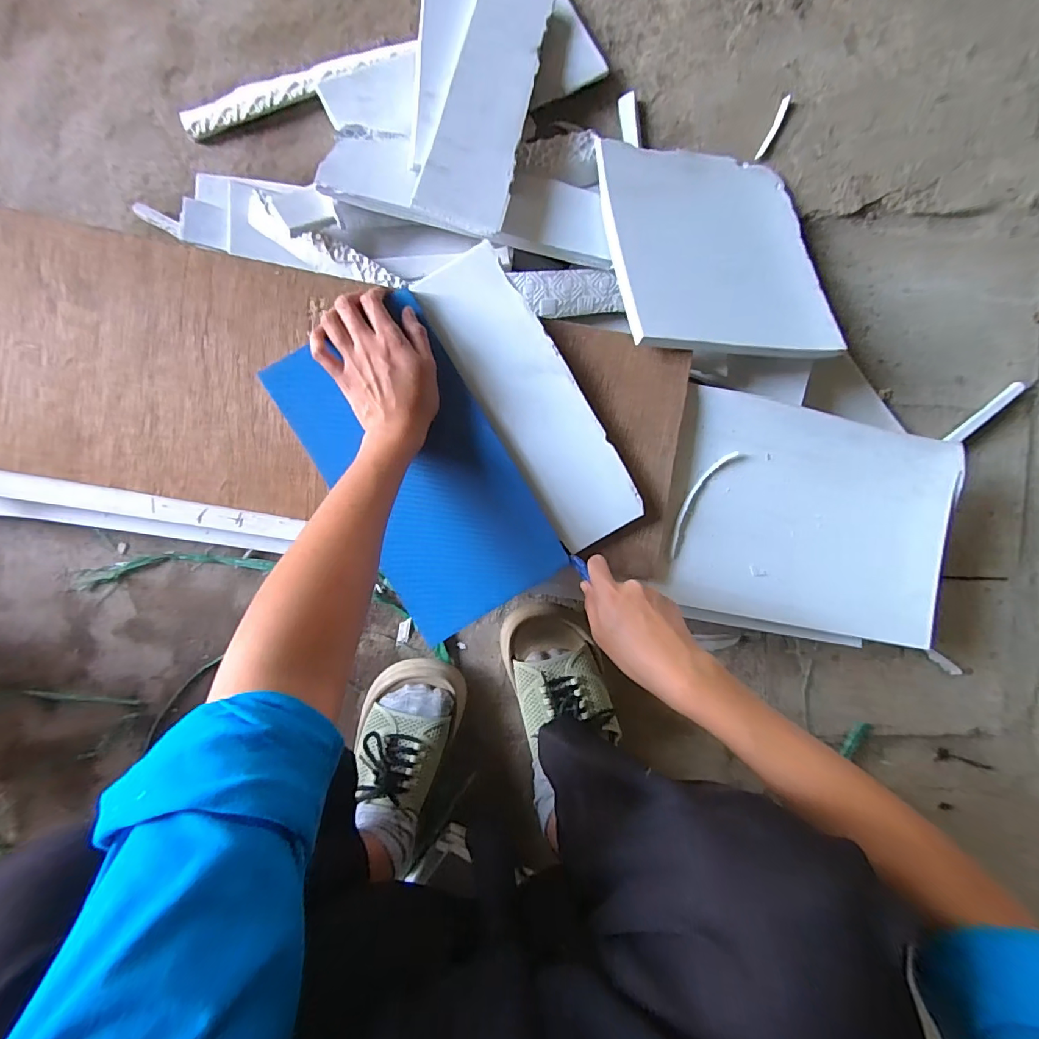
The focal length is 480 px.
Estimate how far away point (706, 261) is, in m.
0.467
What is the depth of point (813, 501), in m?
0.471
